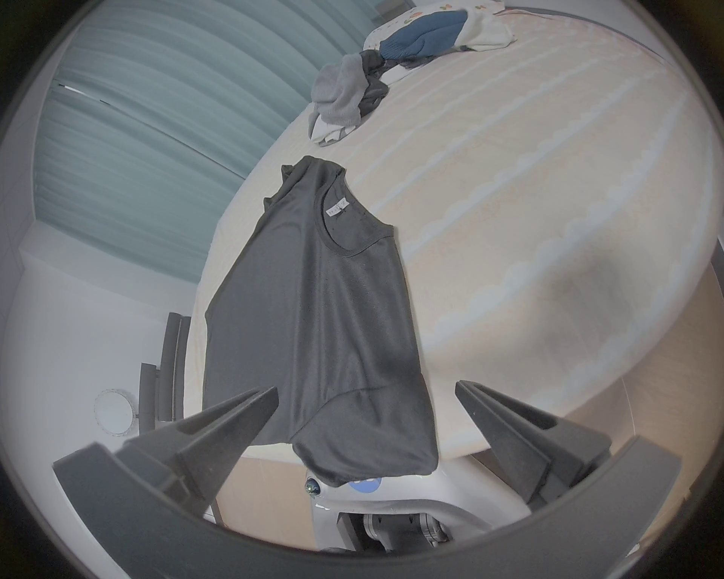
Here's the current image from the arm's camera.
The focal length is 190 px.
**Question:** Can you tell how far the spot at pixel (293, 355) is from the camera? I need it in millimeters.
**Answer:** roughly 222mm

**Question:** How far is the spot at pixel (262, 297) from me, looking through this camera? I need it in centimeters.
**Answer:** roughly 31.9cm

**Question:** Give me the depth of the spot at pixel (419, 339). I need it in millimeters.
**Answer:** roughly 144mm

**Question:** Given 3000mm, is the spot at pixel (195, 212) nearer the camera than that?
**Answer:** yep

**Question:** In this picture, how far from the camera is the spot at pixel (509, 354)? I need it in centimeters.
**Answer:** roughly 10.4cm

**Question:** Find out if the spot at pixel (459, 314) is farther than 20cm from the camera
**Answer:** nope

